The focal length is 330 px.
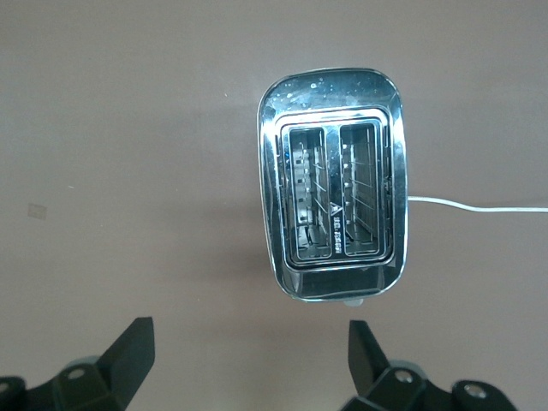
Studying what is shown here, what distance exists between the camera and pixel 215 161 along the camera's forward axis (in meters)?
0.528

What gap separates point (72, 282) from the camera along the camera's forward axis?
22.13 inches

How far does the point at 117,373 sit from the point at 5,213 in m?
0.581

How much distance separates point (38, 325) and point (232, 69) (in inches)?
21.62

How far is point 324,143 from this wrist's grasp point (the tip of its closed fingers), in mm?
230

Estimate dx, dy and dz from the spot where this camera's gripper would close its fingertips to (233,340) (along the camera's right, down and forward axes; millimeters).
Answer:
(-64, 174, 414)

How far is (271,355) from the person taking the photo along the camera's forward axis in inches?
22.95

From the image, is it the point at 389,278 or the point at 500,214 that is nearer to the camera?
the point at 389,278

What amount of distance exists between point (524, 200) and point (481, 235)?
3.41 inches

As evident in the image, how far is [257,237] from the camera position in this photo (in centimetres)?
54.8

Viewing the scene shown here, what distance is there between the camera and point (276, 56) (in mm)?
503

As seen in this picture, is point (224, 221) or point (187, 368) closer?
point (224, 221)

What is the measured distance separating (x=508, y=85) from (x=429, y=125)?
13.2 centimetres

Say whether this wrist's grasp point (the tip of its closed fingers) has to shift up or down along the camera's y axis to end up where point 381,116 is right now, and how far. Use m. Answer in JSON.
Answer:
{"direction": "up", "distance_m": 0.151}

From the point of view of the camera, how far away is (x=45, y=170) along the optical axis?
1.746ft

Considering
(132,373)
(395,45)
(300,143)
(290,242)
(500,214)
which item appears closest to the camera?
(132,373)

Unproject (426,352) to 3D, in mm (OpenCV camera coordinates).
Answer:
(266, 257, 580)

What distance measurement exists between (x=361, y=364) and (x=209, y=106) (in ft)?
1.525

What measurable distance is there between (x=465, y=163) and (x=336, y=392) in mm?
453

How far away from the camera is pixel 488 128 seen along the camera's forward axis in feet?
1.692

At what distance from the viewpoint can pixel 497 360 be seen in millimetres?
581

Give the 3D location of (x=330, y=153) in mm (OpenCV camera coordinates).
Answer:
(57, -56, 348)

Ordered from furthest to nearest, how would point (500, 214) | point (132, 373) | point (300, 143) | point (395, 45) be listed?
point (500, 214) > point (395, 45) > point (300, 143) > point (132, 373)

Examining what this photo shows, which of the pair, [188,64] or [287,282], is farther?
[188,64]

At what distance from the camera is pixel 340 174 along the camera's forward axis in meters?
0.352

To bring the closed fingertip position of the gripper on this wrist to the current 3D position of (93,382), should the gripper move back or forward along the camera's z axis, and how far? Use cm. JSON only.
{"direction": "back", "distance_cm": 5.5}

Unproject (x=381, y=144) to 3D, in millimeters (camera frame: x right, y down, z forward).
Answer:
(110, -65, 345)
